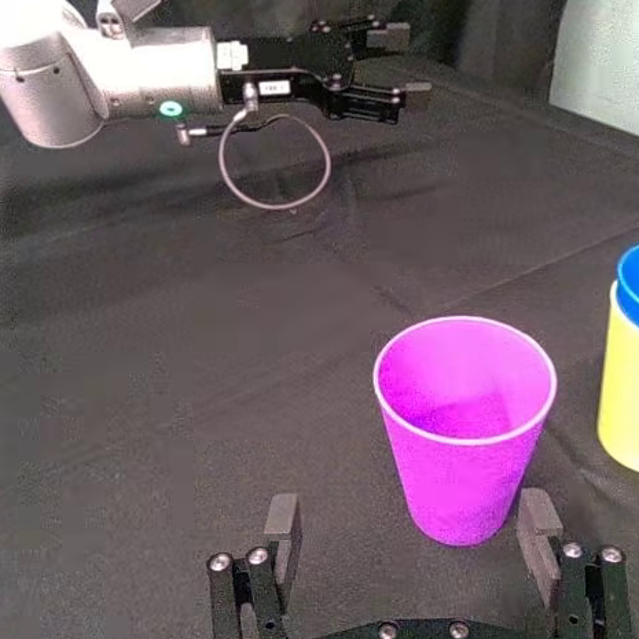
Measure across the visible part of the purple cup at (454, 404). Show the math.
Real span ≈ 8.7 cm
Endpoints: (411, 515), (488, 320)
Span in pixels = √((488 − 411)² + (515 − 320)²) = 210 px
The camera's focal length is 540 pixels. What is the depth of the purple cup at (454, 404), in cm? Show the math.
Depth = focal length × real span ÷ span in pixels = 540 × 8.7 ÷ 210 = 22.4 cm
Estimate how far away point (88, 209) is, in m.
0.502
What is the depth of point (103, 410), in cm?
30.3
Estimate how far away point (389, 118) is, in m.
0.383
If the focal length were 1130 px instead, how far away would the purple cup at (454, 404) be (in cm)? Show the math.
Depth = focal length × real span ÷ span in pixels = 1130 × 8.7 ÷ 210 = 46.8 cm
